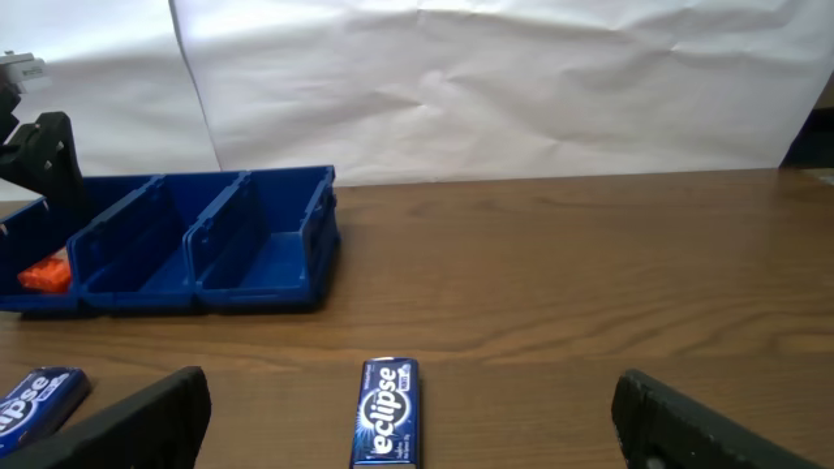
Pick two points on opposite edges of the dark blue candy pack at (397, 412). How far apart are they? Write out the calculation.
Physical size ≈ 3.7 cm
Opposite edges: (358, 411), (419, 414)
Size in the image = √((419 − 358)² + (414 − 411)²) = 61 px
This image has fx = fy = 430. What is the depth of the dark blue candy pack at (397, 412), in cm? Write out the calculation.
Distance from the camera = focal length × physical size ÷ size in the image = 430 × 3.7 ÷ 61 = 26.1 cm
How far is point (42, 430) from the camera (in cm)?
27.0
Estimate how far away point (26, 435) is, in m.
0.261
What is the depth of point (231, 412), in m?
0.294
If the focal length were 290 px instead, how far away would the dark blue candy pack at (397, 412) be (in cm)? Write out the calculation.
Distance from the camera = focal length × physical size ÷ size in the image = 290 × 3.7 ÷ 61 = 17.6 cm
